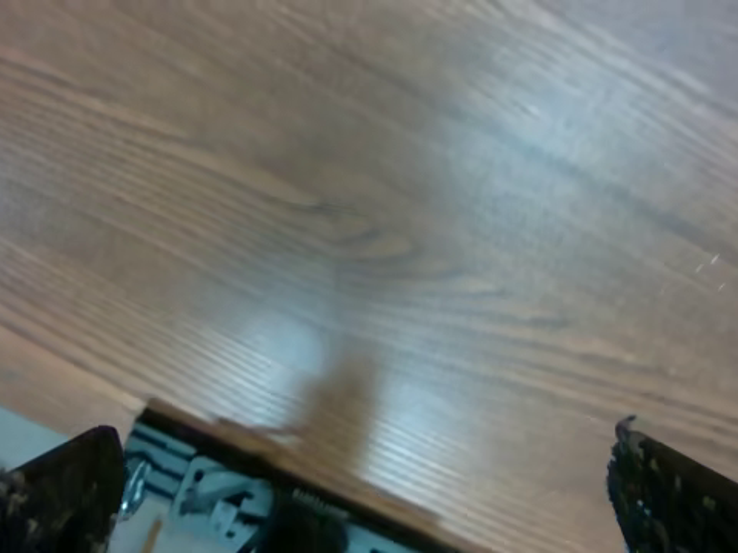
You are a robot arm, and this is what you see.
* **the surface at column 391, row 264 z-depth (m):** 0.336
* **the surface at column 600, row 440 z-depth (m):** 0.360
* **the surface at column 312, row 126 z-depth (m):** 0.316
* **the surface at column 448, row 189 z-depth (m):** 0.320
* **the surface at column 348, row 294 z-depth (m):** 0.345
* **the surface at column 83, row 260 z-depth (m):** 0.353
